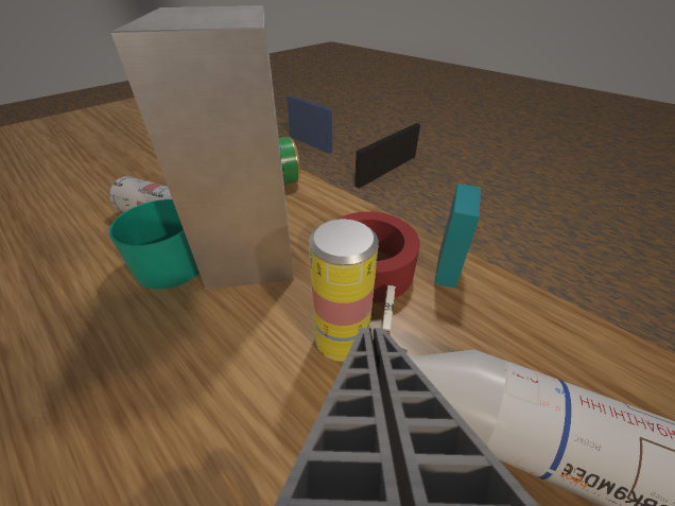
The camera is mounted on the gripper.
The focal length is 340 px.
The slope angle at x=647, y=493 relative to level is 56 deg.
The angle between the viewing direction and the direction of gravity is 49 deg.
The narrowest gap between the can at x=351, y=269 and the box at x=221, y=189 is 8 cm.
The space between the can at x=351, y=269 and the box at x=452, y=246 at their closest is 11 cm.
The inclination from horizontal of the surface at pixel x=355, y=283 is 90 deg.
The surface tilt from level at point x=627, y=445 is 19 deg.
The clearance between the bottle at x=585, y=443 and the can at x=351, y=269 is 3 cm.
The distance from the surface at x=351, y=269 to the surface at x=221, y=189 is 16 cm.
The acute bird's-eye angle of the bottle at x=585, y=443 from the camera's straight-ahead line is 65 deg.
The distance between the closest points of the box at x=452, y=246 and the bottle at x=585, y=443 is 11 cm.
